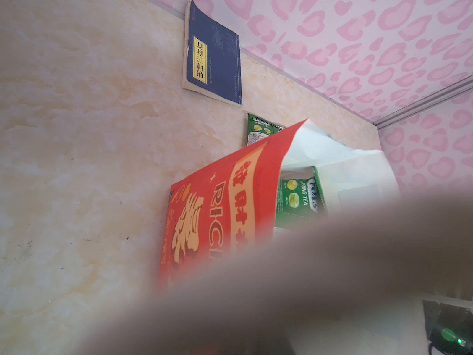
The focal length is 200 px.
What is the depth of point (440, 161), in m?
0.696
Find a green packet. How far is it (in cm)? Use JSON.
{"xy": [300, 205], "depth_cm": 21.2}
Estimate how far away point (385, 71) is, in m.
0.612
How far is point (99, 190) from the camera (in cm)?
27.6
